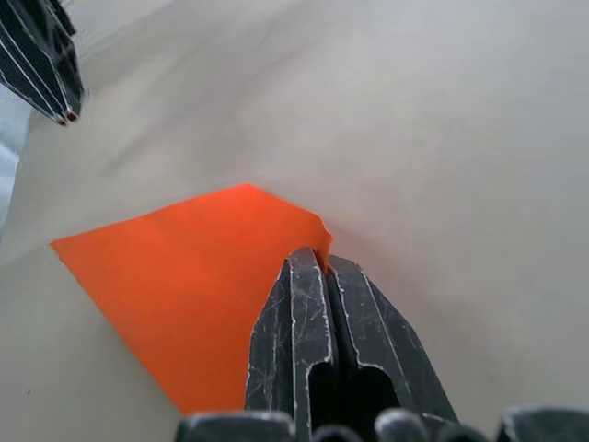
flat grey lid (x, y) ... no flat grey lid visible
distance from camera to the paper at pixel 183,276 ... 5 inches
